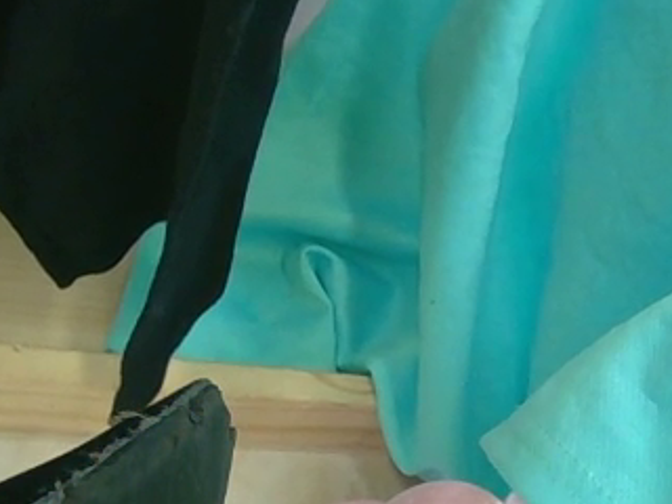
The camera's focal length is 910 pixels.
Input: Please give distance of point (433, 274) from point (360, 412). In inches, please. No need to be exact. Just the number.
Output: 3
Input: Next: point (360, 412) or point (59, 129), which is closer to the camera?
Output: point (59, 129)
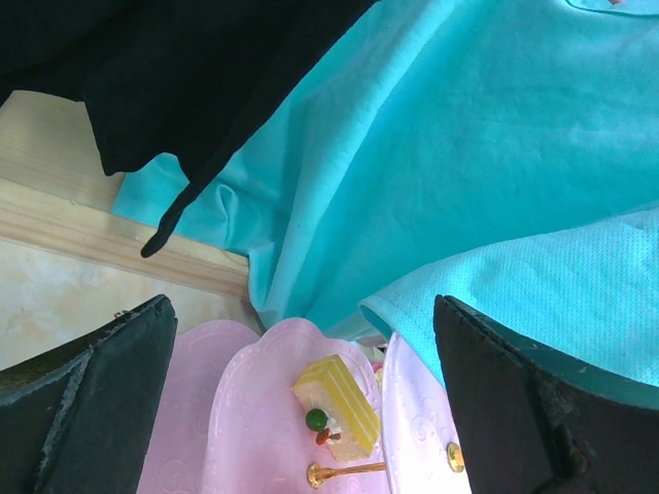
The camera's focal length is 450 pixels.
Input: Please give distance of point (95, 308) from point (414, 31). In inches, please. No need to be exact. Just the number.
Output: 12
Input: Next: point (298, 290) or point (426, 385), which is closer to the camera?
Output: point (426, 385)
